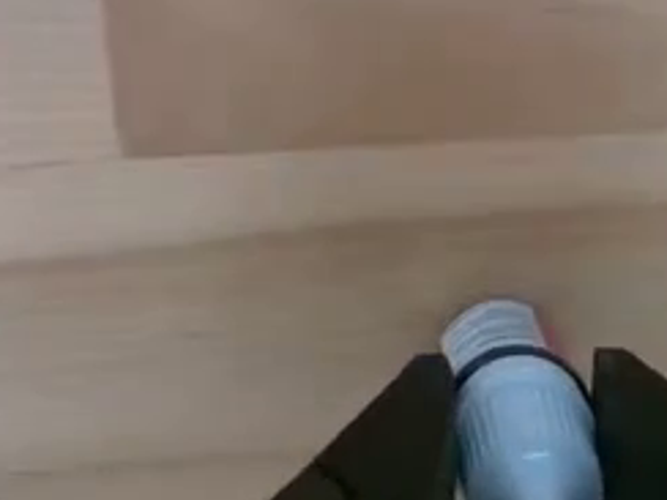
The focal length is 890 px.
> The counter @ [345, 61] and the point at [389, 403]: which of them is farther from the lens?
the counter @ [345, 61]
> How far is the pale bottle @ [515, 430] from me, looking through this camera?
8.8 centimeters
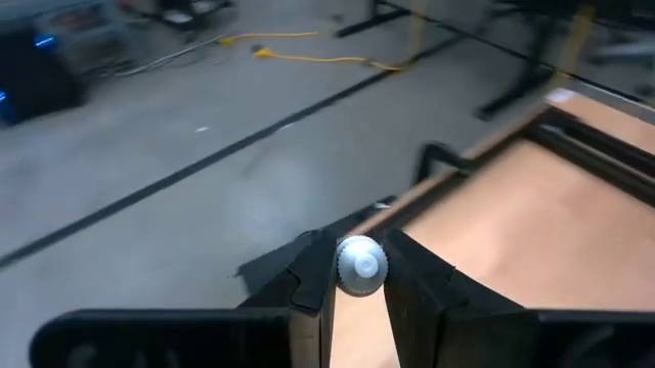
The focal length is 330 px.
> The point at [178, 270] and the small pale grey-white bottle @ [361, 264]: which of them is farther from the lens?
the point at [178, 270]
> How far is the point at [45, 353] from me, looking through this camera?
3.6 centimeters
